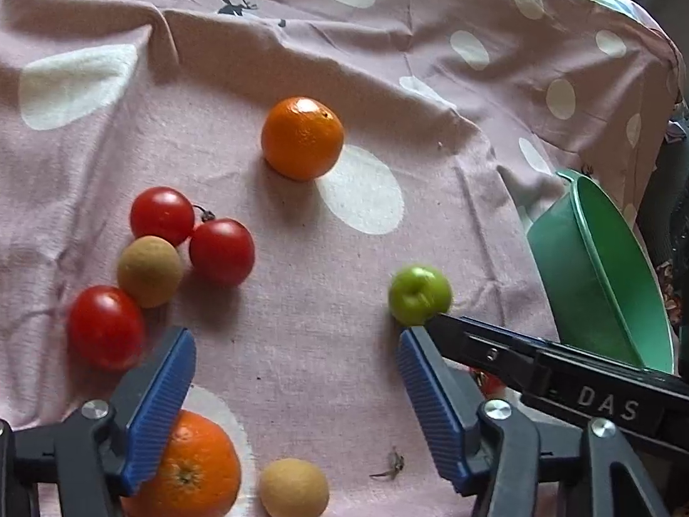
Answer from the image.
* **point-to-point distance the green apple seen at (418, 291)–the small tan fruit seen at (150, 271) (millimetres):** 124
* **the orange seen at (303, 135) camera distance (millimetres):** 195
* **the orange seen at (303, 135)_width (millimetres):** 44
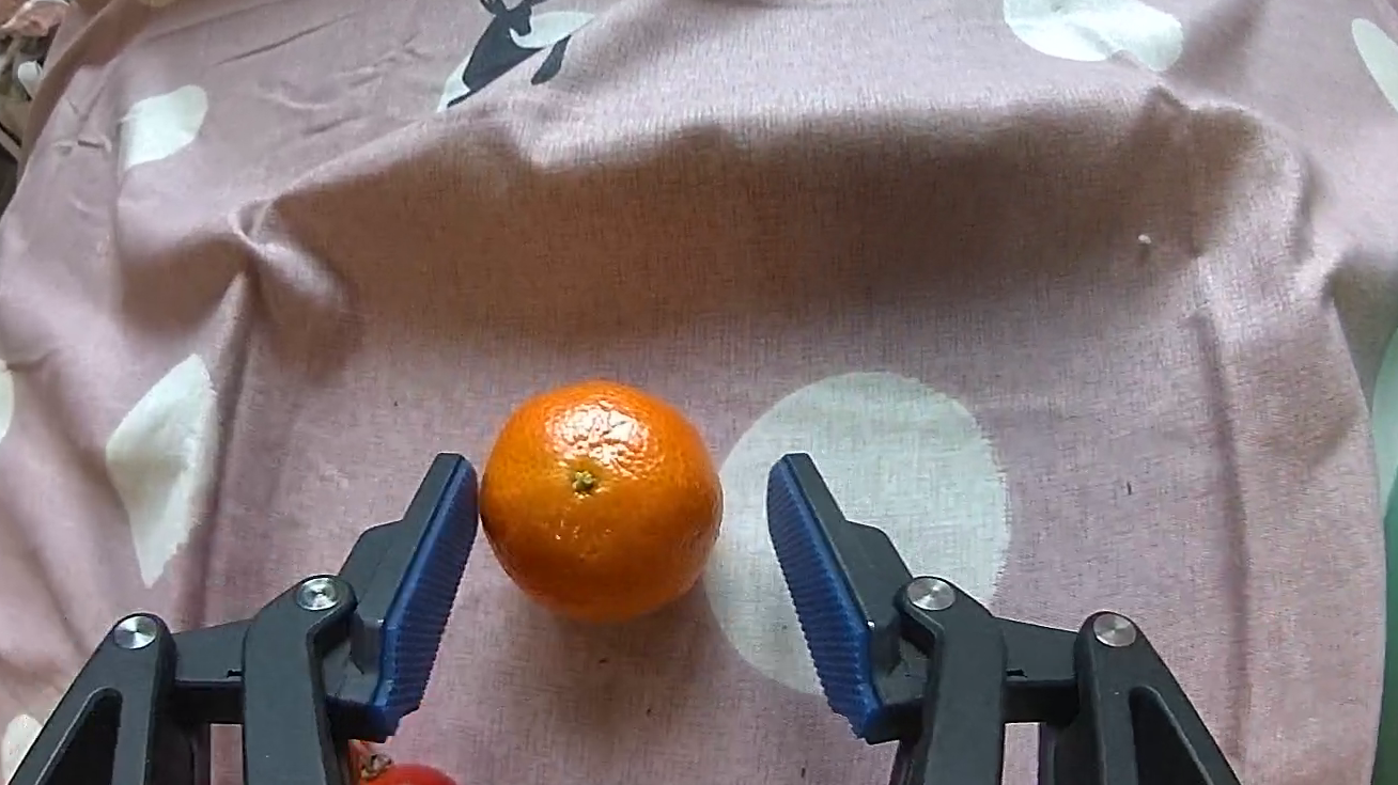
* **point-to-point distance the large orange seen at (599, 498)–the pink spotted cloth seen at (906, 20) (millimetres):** 164
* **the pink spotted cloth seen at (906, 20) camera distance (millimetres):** 175
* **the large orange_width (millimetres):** 43
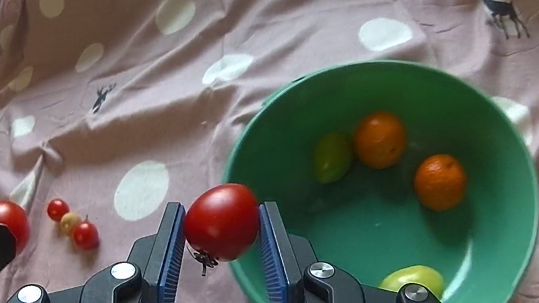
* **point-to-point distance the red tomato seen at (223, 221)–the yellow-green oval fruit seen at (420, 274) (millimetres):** 145
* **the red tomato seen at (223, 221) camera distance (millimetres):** 109
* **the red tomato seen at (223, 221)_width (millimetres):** 30
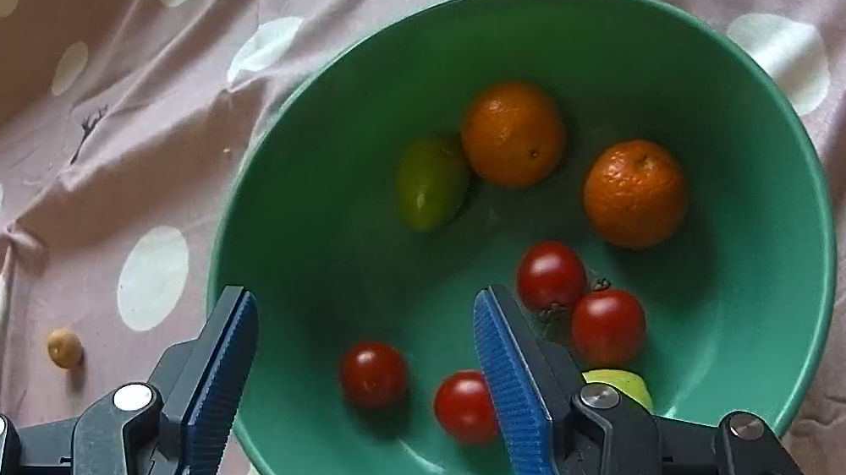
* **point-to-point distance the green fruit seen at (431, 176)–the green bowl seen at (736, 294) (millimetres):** 136
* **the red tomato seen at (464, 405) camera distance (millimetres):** 172
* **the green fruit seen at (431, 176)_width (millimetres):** 32
